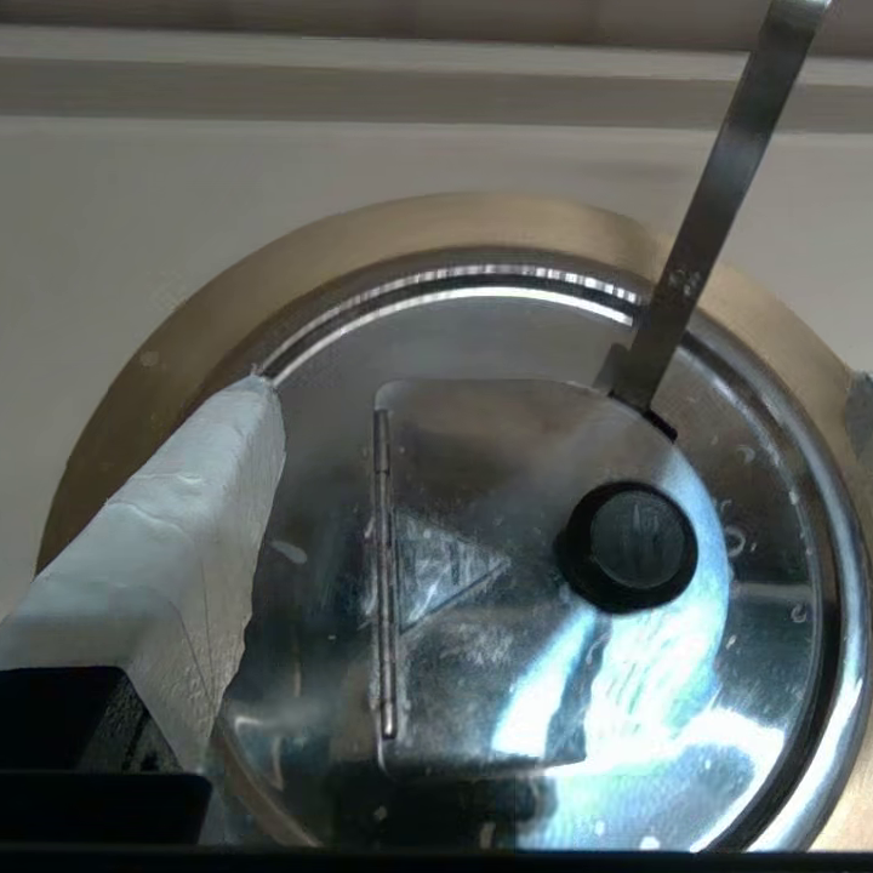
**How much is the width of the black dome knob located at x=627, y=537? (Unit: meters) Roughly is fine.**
roughly 0.04 meters

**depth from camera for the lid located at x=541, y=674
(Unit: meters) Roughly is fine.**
0.24 meters from the camera.

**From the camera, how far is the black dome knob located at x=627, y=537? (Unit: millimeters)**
Roughly 252 millimeters.

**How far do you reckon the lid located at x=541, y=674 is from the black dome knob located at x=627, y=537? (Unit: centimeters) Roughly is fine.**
The distance is about 5 centimeters.

